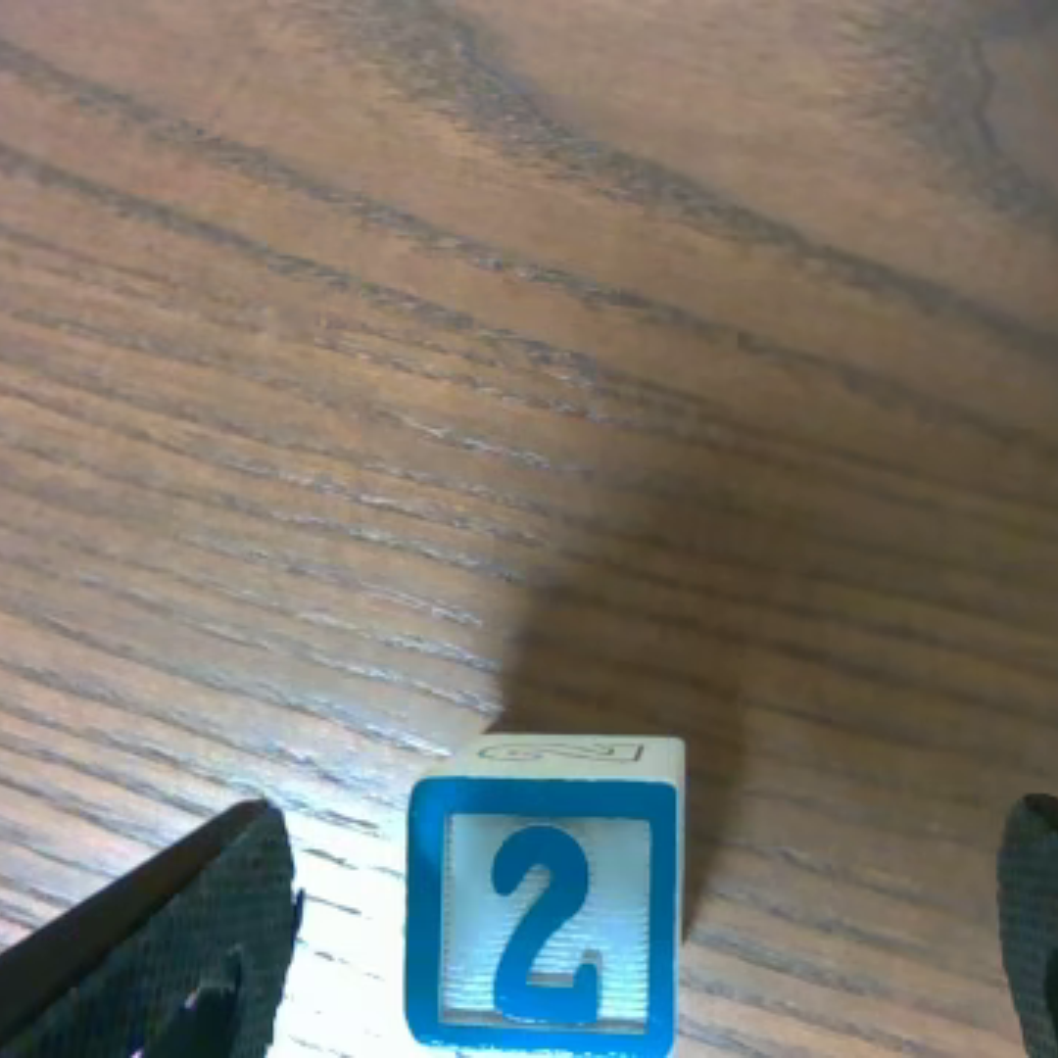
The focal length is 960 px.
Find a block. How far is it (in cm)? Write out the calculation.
Position in the image: (548, 809)
Edge pixels: (409, 894), (680, 894)
Apparent size = 680 − 409 = 271 px
Actual size ≈ 2.9 cm
Depth = focal length × actual size / apparent size = 960 × 2.9 / 271 = 10.3 cm
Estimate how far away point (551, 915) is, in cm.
10.1
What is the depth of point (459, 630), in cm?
13.5
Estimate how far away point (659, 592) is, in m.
0.133
